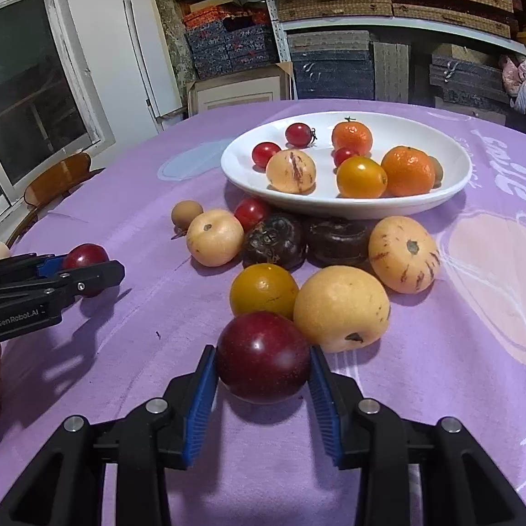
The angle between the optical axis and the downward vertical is 48°.
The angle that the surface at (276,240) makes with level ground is 15°.
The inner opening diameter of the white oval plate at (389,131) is 251 mm.
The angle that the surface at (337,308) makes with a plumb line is 50°.
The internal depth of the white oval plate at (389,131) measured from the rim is 30 mm.
